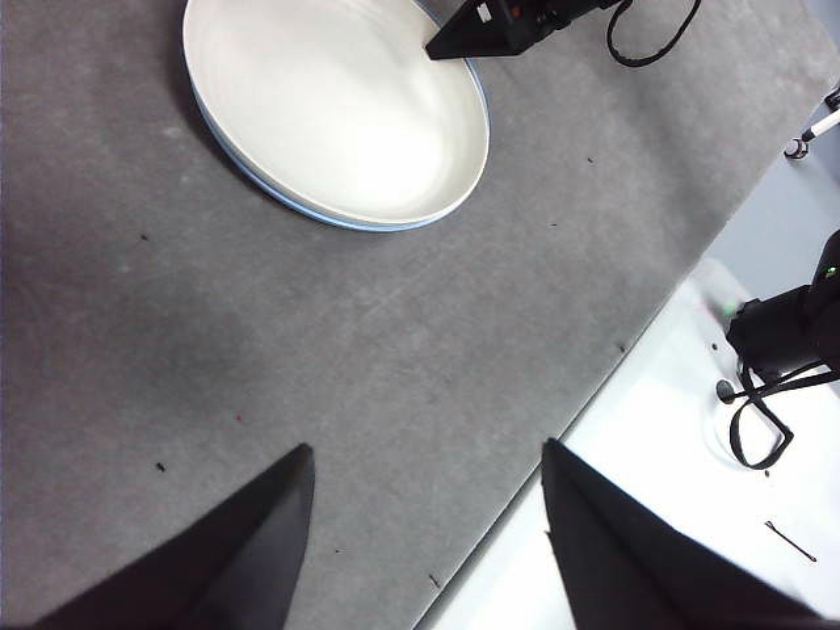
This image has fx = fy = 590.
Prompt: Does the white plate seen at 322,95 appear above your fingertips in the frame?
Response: Yes

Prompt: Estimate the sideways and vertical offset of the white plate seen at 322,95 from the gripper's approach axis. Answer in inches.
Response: Left 3 in and up 3 in

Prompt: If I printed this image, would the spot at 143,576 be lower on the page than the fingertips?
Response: Yes

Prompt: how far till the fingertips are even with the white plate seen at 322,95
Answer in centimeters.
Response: Roughly 32 cm

